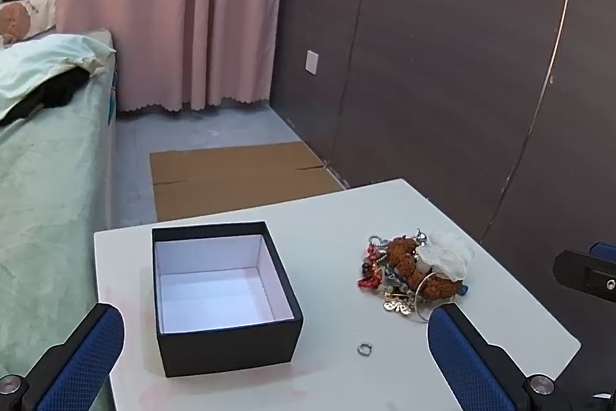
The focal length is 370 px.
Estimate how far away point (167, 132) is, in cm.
159.2
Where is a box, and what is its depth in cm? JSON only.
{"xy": [226, 302], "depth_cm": 32.0}
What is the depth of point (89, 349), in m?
0.081
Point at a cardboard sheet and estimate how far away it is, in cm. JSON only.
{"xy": [203, 181], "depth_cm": 129.2}
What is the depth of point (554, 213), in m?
0.579
